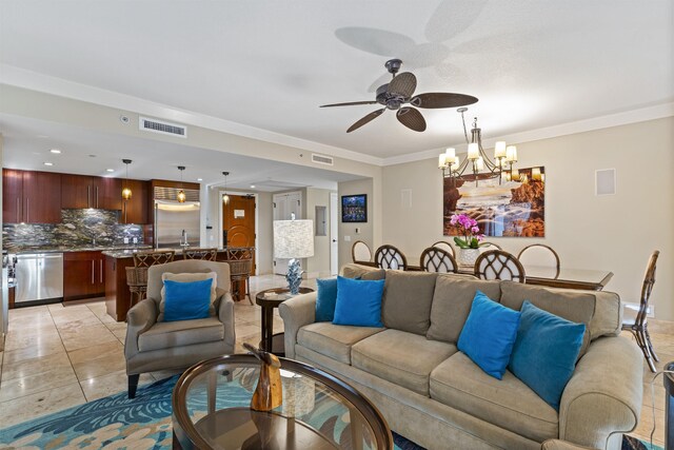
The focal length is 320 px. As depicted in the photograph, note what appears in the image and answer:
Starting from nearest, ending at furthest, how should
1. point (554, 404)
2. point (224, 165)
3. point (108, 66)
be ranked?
1. point (554, 404)
2. point (108, 66)
3. point (224, 165)

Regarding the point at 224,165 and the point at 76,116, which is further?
the point at 224,165

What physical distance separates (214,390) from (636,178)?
195 inches

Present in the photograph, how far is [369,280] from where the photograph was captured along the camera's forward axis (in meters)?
2.82

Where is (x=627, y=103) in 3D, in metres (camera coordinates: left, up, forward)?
(-3.27, 1.36, 3.59)

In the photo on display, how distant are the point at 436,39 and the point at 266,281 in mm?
6311

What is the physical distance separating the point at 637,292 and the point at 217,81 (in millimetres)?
5222

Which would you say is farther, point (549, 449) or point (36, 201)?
point (36, 201)

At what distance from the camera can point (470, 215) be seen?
5094 mm

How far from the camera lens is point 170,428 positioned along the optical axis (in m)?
2.07

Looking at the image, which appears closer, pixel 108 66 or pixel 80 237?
pixel 108 66

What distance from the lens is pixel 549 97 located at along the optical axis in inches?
134

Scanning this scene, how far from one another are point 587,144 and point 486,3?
3218 mm

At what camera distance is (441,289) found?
2414 millimetres

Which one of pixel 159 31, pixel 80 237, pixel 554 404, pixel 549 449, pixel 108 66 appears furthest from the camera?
pixel 80 237

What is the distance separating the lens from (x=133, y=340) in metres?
2.46

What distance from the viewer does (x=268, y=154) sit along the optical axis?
4543mm

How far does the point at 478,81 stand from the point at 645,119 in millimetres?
2403

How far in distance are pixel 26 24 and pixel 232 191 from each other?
6.15 meters

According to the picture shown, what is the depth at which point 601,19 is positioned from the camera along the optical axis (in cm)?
213

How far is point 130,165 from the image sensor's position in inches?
211

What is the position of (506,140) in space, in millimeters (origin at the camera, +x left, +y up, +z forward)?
(-2552, 1272, 4812)

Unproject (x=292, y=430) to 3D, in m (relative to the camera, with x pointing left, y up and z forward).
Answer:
(0.21, -0.95, 1.48)
